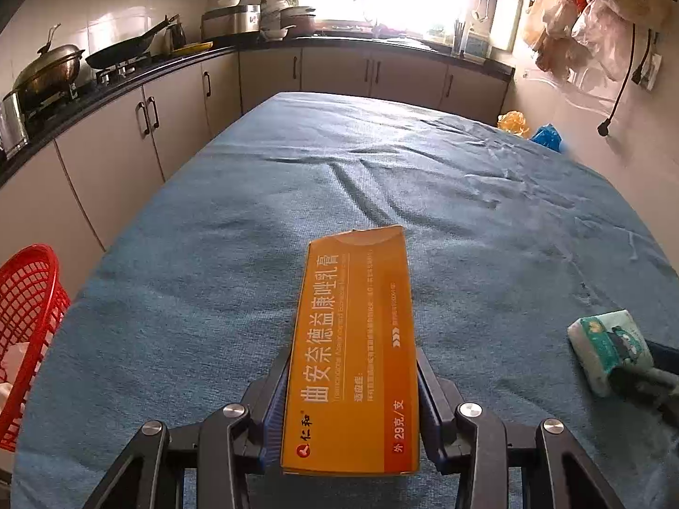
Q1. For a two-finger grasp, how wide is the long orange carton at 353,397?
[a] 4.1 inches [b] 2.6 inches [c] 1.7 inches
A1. [c] 1.7 inches

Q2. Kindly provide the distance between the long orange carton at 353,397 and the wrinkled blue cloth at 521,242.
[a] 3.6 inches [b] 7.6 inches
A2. [b] 7.6 inches

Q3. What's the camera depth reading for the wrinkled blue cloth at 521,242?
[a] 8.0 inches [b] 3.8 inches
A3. [a] 8.0 inches

